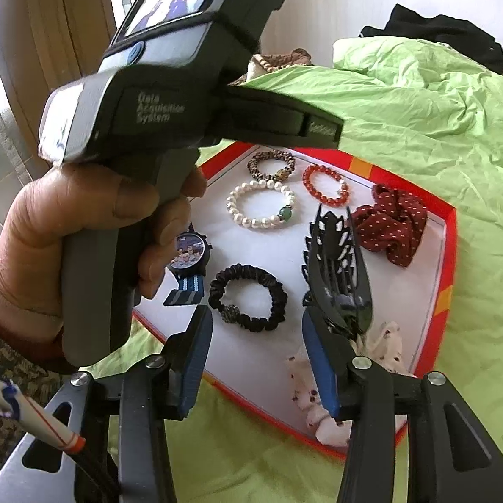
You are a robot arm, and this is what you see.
Question: one word, left or right: which side of the red-rimmed tray seen at (245, 364) is the dark red dotted scrunchie seen at (391, 225) on in the picture?
Answer: Right

Question: With the gripper fingers opening to 2 centimeters, is the black scrunchie seen at (231, 314) too wide to fit between them? Return a boolean.
Answer: True

Question: Which direction, right or left, would a robot push the black scrunchie seen at (231, 314) to get it to the dark red dotted scrunchie seen at (391, 225)?
Answer: Right

Question: Which 3D move takes the black scrunchie seen at (231, 314) to the blue-strapped watch seen at (189, 265), stated as camera left/right, up/down and forward/back distances?
Answer: Left 3.6 centimeters, up 3.3 centimeters, forward 2.2 centimeters

Question: Tell me if the red-rimmed tray seen at (245, 364) is up or down from the blue-strapped watch in this photo.
Answer: Down

Question: To drag the red-rimmed tray seen at (245, 364) across to the dark red dotted scrunchie seen at (391, 225), does it go up or down in the image?
Answer: Up

